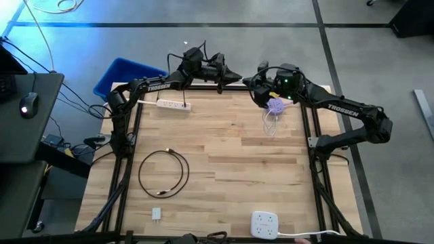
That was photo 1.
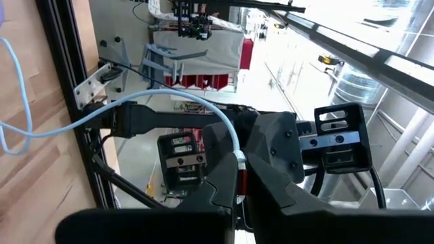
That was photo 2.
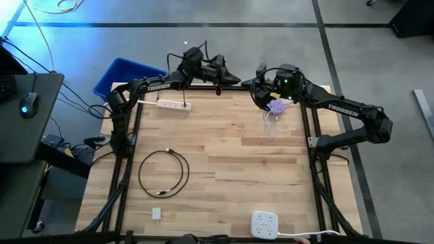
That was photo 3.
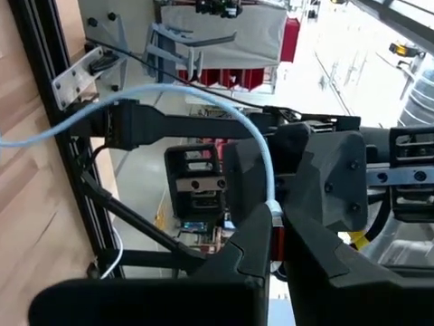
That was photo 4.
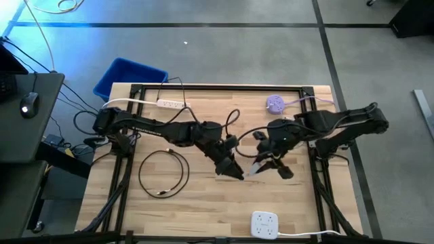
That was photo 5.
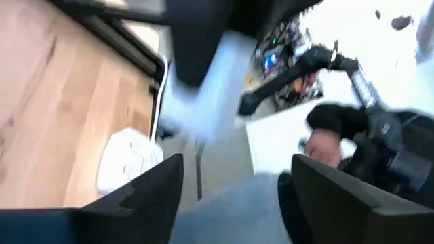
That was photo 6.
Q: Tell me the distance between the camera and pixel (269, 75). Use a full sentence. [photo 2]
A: Relative to the camera, pixel (269, 75) sits at a depth of 193.7 inches.
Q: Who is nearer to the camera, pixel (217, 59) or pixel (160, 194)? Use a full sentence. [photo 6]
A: When pixel (217, 59) and pixel (160, 194) are compared by distance to the camera, the closer is pixel (160, 194).
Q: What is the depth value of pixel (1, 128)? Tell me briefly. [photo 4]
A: Pixel (1, 128) is at a depth of 16.2 inches.
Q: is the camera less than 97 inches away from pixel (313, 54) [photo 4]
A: Nope.
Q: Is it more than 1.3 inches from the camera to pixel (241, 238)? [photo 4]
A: Yep.
